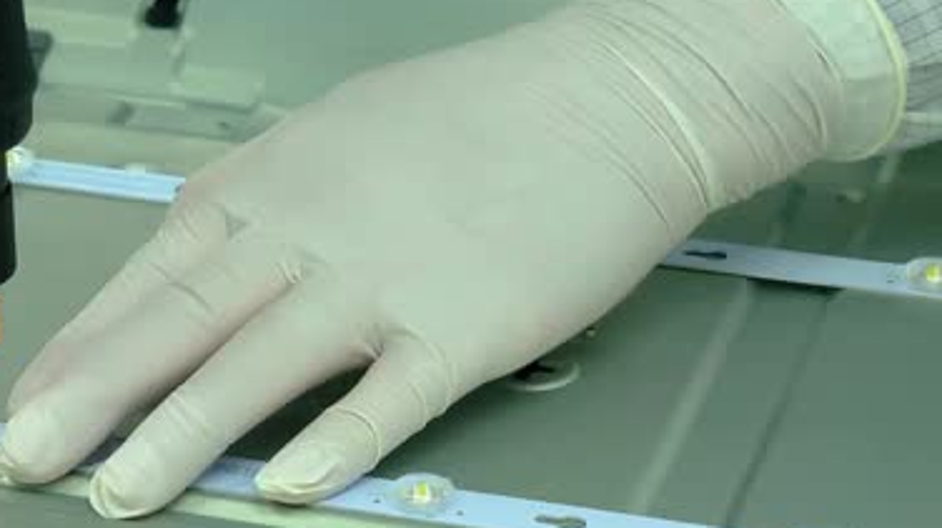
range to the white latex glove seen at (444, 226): 717 millimetres
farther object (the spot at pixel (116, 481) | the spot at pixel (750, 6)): The spot at pixel (750, 6)
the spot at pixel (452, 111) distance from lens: 749 millimetres
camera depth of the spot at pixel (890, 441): 699 millimetres
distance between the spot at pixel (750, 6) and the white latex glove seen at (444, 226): 108 millimetres
